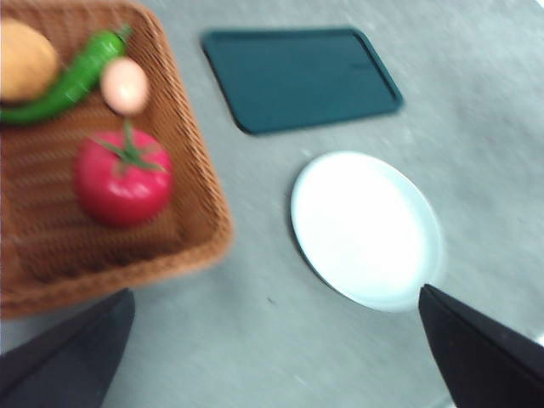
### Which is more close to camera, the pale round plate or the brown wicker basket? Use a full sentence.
Between the pale round plate and the brown wicker basket, the one more in the foreground is the brown wicker basket.

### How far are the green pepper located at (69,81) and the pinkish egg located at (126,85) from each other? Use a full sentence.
The green pepper and the pinkish egg are 5.3 centimeters apart.

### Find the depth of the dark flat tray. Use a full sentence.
In camera coordinates, the dark flat tray has a depth of 53.2 centimeters.

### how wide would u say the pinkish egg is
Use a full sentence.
In reality, the pinkish egg is 4.8 centimeters wide.

